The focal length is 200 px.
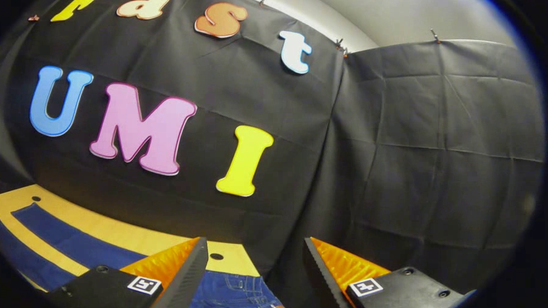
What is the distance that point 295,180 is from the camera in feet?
2.96

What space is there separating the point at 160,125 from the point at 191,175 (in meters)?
0.26

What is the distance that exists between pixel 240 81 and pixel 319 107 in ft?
1.46

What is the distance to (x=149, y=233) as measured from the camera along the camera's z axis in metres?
0.60

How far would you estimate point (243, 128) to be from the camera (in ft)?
2.59

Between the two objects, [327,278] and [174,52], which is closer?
[327,278]

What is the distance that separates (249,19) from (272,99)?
67.5cm

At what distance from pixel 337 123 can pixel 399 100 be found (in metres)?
0.38

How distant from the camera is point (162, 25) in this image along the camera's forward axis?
63.1cm

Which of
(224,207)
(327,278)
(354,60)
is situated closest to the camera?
(327,278)

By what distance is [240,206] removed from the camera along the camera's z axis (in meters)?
0.80

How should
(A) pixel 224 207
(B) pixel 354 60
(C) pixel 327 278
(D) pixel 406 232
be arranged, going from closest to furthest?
(C) pixel 327 278, (D) pixel 406 232, (A) pixel 224 207, (B) pixel 354 60

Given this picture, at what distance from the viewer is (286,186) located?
88.0cm

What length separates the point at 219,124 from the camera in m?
0.77

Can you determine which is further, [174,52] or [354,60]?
[354,60]

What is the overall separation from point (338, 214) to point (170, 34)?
49.68 inches

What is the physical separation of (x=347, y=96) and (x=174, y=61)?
0.94m

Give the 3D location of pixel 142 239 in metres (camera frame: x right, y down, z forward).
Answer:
(-0.478, 0.371, 0.533)

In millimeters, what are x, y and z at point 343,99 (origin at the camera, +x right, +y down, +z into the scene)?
(412, -361, 1047)

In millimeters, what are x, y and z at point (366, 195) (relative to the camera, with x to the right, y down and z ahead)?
(407, 203, 758)

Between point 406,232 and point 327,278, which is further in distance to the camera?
point 406,232

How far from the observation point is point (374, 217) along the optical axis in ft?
2.26

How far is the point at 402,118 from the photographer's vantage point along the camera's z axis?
733 mm
